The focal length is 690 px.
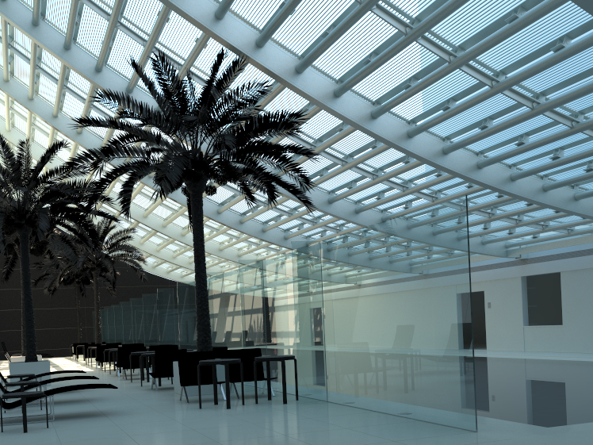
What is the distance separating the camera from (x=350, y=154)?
736 inches

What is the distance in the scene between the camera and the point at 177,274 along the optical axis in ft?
145

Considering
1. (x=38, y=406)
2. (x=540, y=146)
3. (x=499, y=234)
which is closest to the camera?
(x=38, y=406)

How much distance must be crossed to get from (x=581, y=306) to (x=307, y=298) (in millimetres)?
13799

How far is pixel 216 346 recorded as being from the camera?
16298mm

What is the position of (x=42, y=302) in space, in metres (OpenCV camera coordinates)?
(-15.41, 4.80, 41.17)

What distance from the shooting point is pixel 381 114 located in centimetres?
1530

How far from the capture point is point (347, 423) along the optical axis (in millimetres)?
8605

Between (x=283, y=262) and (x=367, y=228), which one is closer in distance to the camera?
(x=367, y=228)

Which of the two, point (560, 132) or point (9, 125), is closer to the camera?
point (560, 132)

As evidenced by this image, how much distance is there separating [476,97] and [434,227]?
5915mm

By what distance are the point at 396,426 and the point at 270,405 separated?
320cm

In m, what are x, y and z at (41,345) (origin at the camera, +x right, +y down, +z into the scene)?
(-15.43, 7.36, 40.71)

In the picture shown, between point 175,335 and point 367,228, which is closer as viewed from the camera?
point 367,228

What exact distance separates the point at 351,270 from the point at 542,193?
8436 millimetres

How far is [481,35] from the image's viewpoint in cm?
1246

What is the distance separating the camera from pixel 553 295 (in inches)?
1057

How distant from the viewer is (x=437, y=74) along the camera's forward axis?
13.3m

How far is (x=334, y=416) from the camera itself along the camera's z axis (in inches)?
364

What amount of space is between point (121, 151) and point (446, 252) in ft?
25.9

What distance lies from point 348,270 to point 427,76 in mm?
4851

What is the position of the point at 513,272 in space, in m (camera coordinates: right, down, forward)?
(7.67, 1.79, 24.79)

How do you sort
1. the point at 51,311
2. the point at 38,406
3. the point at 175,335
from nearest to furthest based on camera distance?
1. the point at 38,406
2. the point at 175,335
3. the point at 51,311
